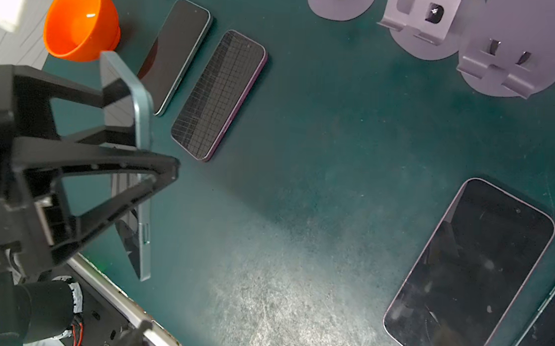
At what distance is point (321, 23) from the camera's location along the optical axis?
1.217 feet

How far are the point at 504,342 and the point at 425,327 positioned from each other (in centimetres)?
5.7

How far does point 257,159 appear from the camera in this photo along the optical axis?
379 millimetres

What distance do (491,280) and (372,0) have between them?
0.276 m

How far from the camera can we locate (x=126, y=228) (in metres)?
0.257

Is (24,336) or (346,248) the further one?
(24,336)

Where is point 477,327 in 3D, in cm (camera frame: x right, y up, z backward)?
(16.2, -11.7, -26.9)

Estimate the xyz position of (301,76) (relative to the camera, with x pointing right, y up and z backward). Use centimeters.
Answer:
(2.8, 10.2, -37.1)

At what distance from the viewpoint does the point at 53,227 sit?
0.179m

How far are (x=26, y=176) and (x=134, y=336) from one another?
0.341 ft

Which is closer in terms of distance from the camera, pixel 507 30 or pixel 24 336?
pixel 507 30

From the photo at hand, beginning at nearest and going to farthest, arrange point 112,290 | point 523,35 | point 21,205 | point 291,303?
point 21,205, point 523,35, point 291,303, point 112,290

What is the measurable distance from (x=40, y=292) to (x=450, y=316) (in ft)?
1.415

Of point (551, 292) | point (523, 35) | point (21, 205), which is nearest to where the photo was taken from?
point (21, 205)

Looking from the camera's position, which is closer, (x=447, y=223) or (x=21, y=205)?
(x=21, y=205)

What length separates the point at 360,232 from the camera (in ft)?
1.048

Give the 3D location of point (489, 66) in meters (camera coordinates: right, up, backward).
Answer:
(0.172, 0.081, -0.261)

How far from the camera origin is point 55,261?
18.3 centimetres

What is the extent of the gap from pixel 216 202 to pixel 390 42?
0.817 ft

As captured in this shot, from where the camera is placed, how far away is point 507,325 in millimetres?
261

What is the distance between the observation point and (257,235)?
36.4 centimetres

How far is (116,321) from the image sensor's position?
0.414 meters

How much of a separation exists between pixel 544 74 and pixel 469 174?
9.1cm
